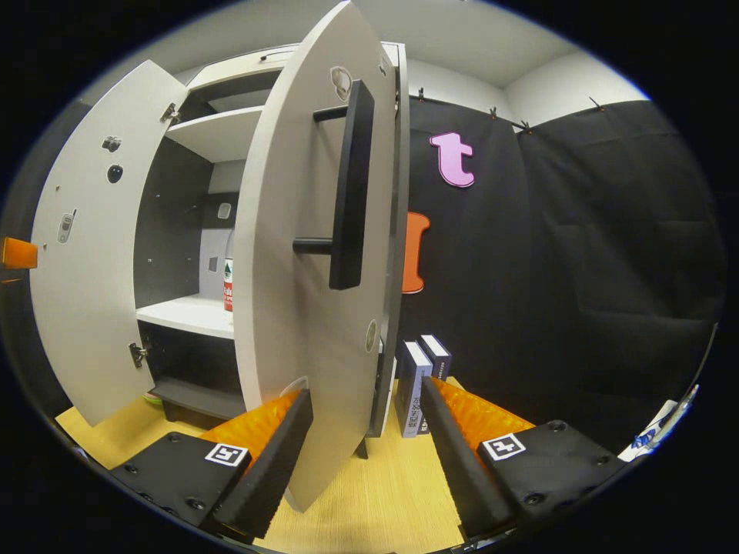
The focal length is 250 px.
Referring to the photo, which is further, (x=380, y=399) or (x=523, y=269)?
(x=523, y=269)

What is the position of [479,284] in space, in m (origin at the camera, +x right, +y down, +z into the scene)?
(0.426, 0.030, 0.878)

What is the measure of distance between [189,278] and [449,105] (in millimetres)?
1353

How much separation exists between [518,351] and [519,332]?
3.76 inches

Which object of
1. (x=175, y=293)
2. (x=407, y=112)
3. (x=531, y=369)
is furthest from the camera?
(x=531, y=369)

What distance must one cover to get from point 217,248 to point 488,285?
0.954 meters

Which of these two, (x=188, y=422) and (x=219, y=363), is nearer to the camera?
(x=188, y=422)

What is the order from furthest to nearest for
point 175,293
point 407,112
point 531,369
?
point 531,369 → point 175,293 → point 407,112

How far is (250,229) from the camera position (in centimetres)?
10.3

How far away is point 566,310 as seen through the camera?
27.47 inches

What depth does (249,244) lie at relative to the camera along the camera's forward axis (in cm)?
10.3

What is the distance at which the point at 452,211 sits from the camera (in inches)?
33.91

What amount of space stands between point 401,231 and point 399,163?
12.8 centimetres

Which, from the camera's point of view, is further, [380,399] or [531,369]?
[531,369]

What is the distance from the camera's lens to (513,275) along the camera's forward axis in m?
0.877

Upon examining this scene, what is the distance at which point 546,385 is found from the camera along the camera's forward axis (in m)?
0.705

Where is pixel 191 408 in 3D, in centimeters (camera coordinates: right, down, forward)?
(-36.0, 30.2, 33.1)

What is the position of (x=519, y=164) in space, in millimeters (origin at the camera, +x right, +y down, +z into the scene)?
(694, -591, 865)

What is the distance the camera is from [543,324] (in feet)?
2.577

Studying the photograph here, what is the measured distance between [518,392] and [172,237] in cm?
137.5

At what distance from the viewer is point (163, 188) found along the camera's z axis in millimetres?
371

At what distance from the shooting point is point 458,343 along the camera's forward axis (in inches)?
35.08

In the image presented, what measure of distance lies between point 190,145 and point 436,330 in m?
1.045
